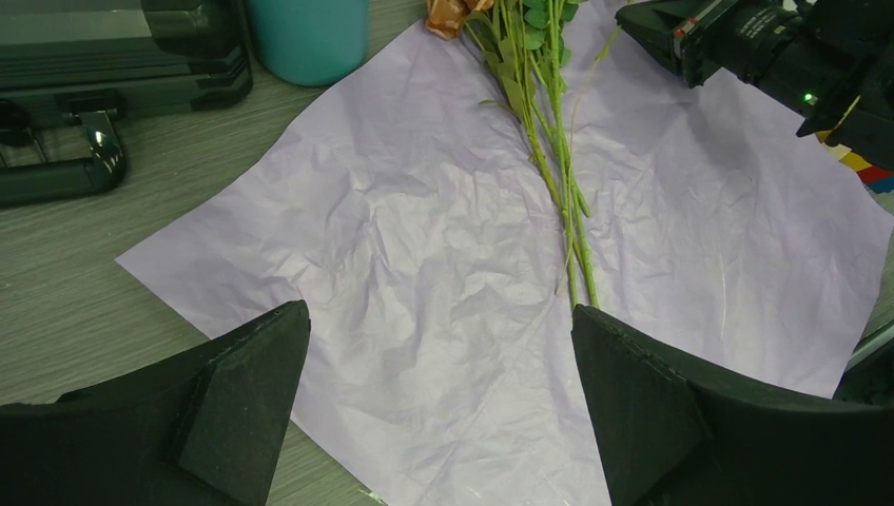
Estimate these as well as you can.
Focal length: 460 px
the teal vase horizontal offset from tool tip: Left: 9.9 cm.
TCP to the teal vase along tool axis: 26.1 cm.
